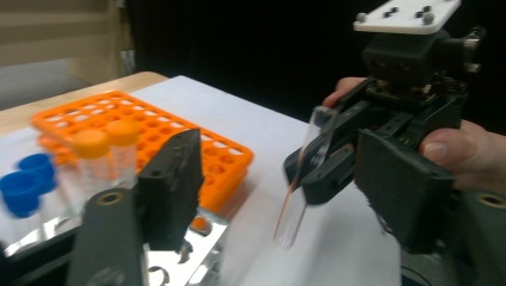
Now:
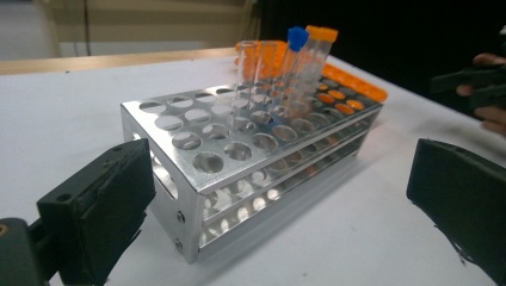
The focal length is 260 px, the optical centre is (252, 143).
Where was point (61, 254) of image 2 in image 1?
on the gripper
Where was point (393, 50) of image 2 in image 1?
[274, 51]
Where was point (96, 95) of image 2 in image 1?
out of view
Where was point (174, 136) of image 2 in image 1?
out of view
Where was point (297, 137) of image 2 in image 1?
out of view
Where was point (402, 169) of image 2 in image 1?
[280, 272]
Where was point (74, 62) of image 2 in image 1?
out of view
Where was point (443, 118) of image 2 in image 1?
hidden
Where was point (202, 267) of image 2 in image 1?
out of view
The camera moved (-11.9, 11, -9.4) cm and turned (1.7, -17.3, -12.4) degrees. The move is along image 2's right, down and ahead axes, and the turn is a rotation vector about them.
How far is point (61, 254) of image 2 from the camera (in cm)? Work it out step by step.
Same point in image 1: it moves with the camera, so can't triangulate
Estimated depth ~ 5.8 cm
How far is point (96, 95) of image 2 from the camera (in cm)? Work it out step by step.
Same point in image 1: out of view, so can't triangulate
Estimated depth ~ 32.1 cm
